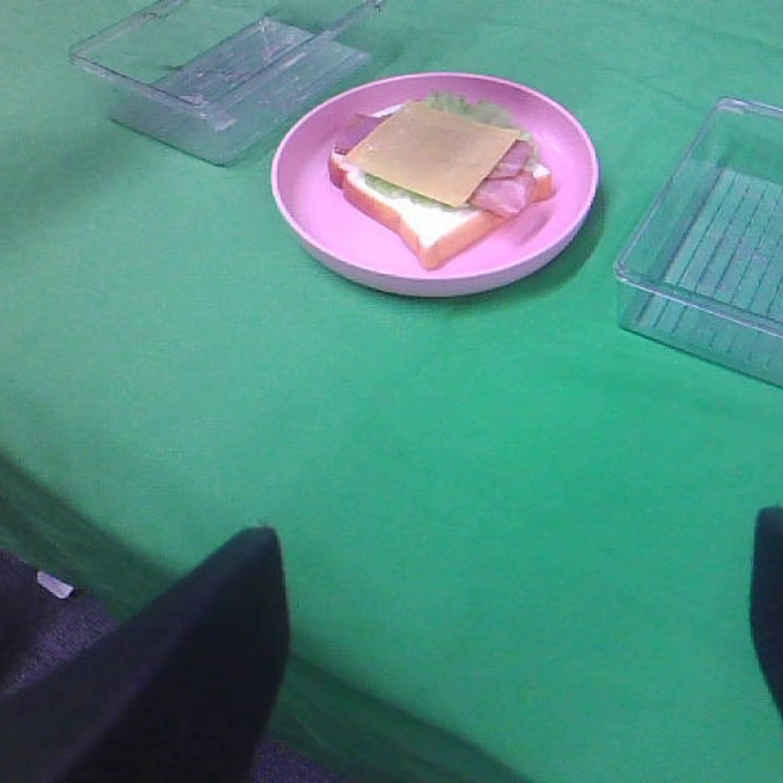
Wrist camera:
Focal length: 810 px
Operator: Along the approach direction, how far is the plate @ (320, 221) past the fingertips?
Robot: 16.2 in more.
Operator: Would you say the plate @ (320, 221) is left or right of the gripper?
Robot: Going by the photo, left.
